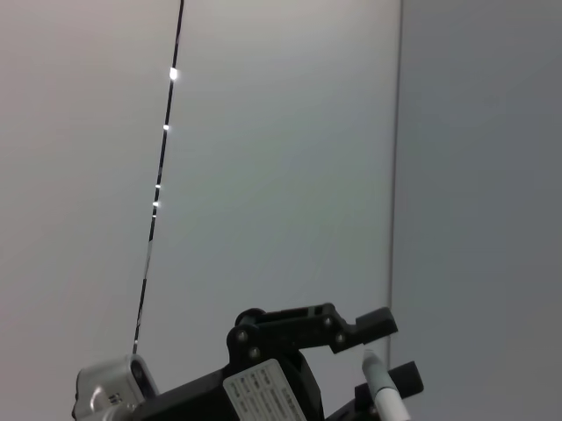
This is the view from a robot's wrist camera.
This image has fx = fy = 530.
**Question:** Give me the depth of pixel (248, 149). (Unit: centimetres) Reply in plain English.
**Answer:** Around 75.8 cm.

**Question:** camera to pixel (187, 370) distance pls
(Unit: centimetres) Reply in plain English.
**Answer:** Approximately 68.5 cm.

**Question:** More than 30 cm between the camera and pixel (147, 217)? True or false?
**Answer:** True.

**Question:** Estimate the distance that separates pixel (300, 292) and pixel (293, 76). (Unit: centimetres) Reply in plain English.
**Answer:** They're about 32.0 cm apart.

